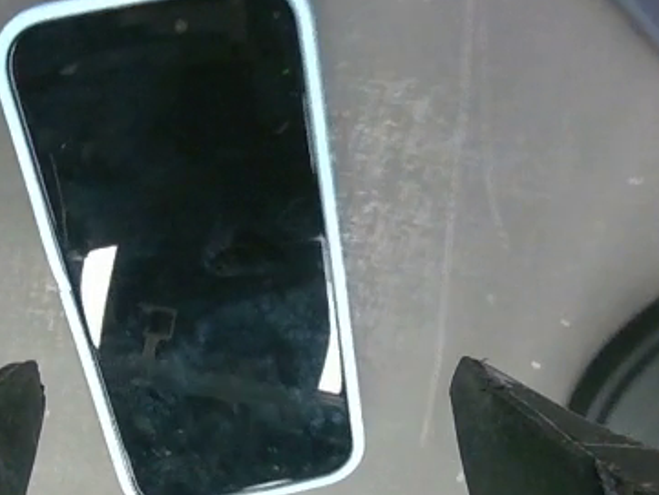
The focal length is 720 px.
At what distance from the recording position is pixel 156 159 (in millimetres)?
175

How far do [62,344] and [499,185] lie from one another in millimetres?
132

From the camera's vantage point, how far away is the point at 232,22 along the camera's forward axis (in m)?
0.167

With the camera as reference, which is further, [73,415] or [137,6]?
[73,415]

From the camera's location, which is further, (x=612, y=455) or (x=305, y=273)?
(x=305, y=273)

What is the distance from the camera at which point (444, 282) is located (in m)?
0.218

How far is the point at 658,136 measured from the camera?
0.215 metres

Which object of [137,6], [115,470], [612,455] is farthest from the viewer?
[115,470]

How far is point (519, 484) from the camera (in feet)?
0.374

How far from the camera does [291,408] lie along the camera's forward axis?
0.689 ft

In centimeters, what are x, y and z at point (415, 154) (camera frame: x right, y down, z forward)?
(2.3, -2.5, 20.0)

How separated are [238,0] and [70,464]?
0.147m

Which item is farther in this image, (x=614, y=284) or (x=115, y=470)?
(x=614, y=284)

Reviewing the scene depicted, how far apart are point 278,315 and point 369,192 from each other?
4.2 cm

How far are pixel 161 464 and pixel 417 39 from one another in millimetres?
140

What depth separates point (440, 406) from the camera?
0.771 ft

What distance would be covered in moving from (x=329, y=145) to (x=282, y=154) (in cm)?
1.8

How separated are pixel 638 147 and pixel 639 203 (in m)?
0.018

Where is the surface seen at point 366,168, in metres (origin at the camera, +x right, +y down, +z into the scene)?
(0.009, -0.021, 0.199)

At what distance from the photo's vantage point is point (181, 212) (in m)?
0.181

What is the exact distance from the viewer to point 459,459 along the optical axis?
24.5 centimetres

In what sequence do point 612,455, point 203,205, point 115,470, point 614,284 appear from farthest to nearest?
point 614,284 > point 115,470 > point 203,205 > point 612,455

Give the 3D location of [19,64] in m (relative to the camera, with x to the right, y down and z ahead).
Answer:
(-0.072, -0.042, 0.160)
